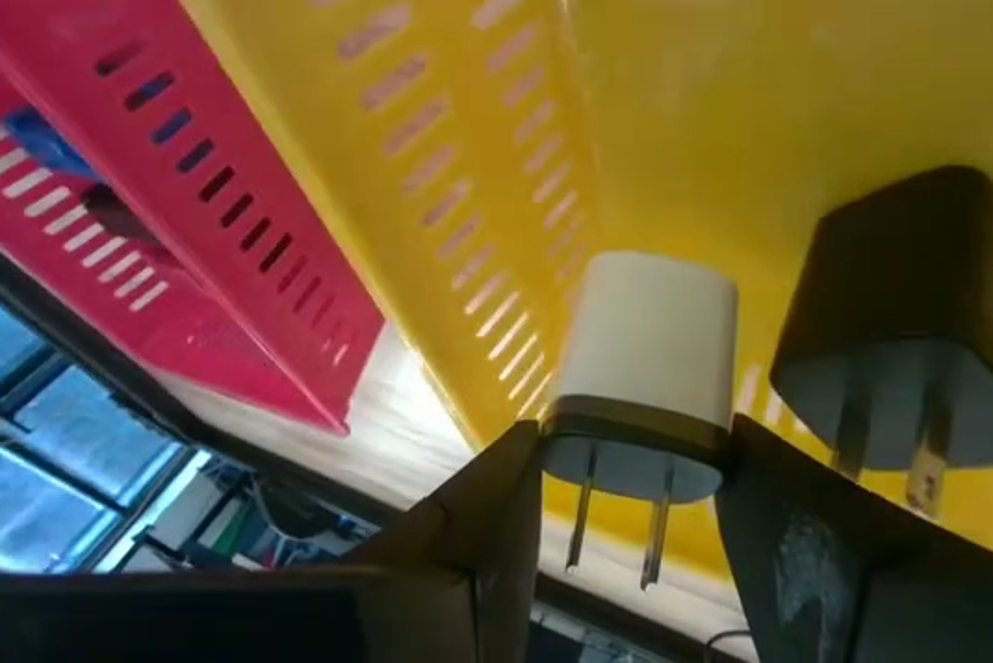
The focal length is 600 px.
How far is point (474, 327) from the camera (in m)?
0.117
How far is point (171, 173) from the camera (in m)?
0.117
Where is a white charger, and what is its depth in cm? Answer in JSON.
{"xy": [643, 366], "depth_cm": 8.9}
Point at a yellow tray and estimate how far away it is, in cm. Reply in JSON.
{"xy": [760, 123], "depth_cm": 11.2}
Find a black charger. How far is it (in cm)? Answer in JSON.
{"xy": [917, 338], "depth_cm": 8.3}
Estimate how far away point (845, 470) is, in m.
0.095
